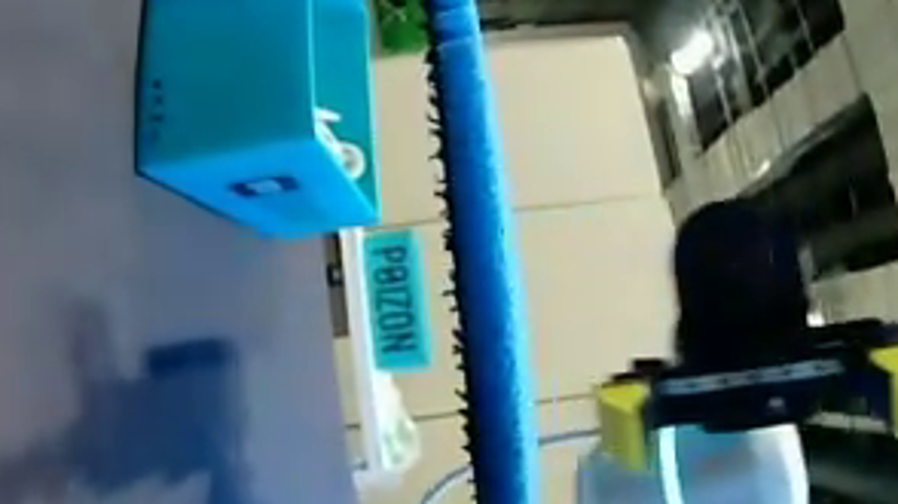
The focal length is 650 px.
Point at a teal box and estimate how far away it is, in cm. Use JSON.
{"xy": [395, 273], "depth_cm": 189.2}
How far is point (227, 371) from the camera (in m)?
0.55
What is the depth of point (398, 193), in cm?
262.2
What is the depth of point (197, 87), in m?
0.41
